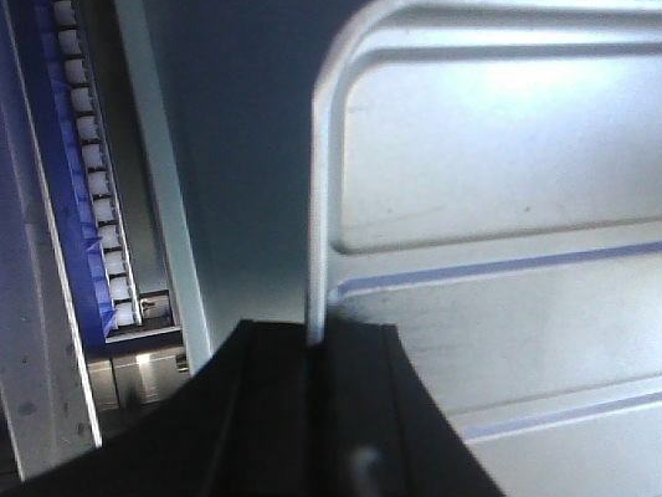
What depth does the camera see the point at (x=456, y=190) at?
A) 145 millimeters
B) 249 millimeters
A
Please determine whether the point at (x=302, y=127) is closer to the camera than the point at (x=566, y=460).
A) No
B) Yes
A
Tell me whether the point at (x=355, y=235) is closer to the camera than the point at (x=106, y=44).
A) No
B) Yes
B
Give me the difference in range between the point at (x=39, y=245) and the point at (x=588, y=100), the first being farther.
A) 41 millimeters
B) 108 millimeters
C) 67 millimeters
B
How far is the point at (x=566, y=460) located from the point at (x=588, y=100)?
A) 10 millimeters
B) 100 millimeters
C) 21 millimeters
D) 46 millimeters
B
